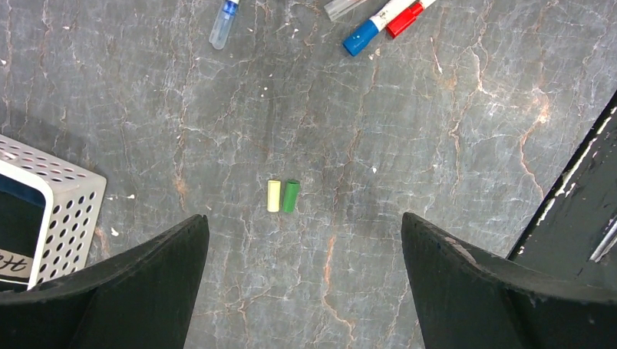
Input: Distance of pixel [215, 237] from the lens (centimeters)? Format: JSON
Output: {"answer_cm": 35.2}
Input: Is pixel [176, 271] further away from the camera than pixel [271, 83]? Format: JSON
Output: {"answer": false}
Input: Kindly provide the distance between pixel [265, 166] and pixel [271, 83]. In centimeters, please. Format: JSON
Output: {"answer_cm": 8.1}
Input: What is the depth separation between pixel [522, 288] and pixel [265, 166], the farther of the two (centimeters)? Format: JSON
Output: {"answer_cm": 26.8}
